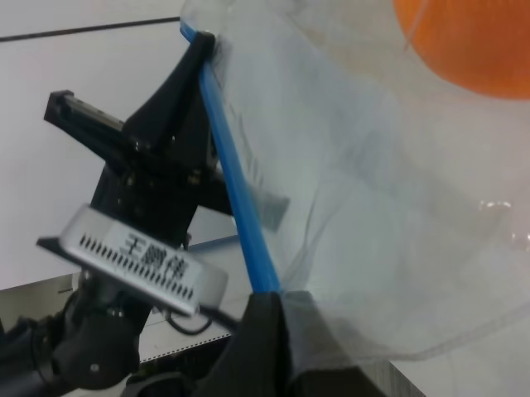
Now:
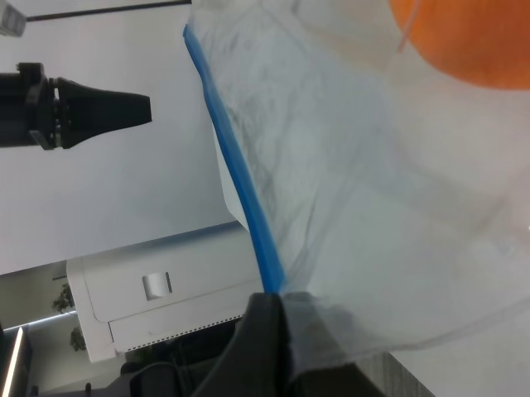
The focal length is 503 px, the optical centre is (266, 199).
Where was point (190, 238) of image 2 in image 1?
[195, 251]
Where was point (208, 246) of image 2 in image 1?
[212, 259]
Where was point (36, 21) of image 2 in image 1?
[42, 37]
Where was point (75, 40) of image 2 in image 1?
[81, 57]
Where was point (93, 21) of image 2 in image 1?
[98, 38]
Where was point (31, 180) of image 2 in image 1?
[36, 195]
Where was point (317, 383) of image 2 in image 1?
on the gripper
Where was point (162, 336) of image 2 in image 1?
[167, 349]
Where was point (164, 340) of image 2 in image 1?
[169, 354]
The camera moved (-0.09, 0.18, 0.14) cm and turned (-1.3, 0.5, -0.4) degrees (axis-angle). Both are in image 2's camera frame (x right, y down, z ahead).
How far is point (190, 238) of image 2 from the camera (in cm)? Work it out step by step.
Match in image 1: (195, 251)
Lens distortion: small
Corrected for the turn = (195, 251) rotated by (1.3, -0.5, 0.4) degrees = (190, 239)
Shift in y = 239 − 238 = 1 px, too small to triangulate
Depth by eye ≈ 135.5 cm
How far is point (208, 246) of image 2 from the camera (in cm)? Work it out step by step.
Match in image 1: (212, 259)
Lens distortion: small
Corrected for the turn = (212, 259) rotated by (1.3, -0.5, 0.4) degrees = (207, 247)
Shift in x = 207 − 208 = -1 px, too small to triangulate
Depth by eye ≈ 137.5 cm
